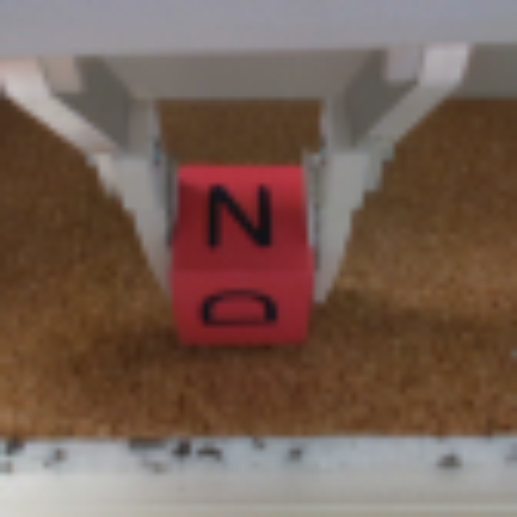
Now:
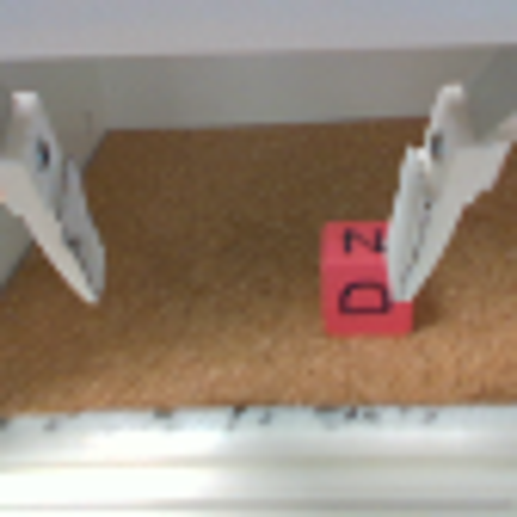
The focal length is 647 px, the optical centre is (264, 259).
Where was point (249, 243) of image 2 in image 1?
[101, 223]
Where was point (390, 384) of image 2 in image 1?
[244, 406]
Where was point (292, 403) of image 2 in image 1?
[95, 435]
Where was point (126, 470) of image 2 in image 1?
out of view
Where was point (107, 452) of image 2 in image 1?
out of view
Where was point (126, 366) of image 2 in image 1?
out of view
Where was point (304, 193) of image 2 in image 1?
hidden
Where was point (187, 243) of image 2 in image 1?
[20, 221]
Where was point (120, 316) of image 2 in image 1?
out of view
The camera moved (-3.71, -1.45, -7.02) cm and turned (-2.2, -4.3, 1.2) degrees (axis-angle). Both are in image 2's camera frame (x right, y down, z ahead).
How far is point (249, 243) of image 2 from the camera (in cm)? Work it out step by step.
In image 1: (101, 223)
Lens distortion: small
With the camera's turn undone = (101, 223) rotated by (2.2, 4.3, -1.2) degrees = (150, 202)
Shift in x = 150 - 249 = -99 px
Pixels from centre = 150 - 264 = -114 px
Depth = (focal length × move right - pixels from centre × move ahead) / shift = (647 × (-3.71) - (-114) × (-7.02)) / (-99) = (-2400.37 - 800.28) / (-99) = -3200.65 / (-99) = 32.3 cm
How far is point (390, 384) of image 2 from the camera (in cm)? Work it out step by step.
In image 1: (244, 406)
Lens distortion: small
With the camera's turn undone = (244, 406) rotated by (2.2, 4.3, -1.2) degrees = (295, 380)
Shift in x = 295 - 390 = -95 px
Pixels from centre = 295 - 264 = 31 px
Depth = (focal length × move right - pixels from centre × move ahead) / shift = (647 × (-3.71) - 31 × (-7.02)) / (-95) = (-2400.37 - (-217.62)) / (-95) = -2182.75 / (-95) = 23.0 cm
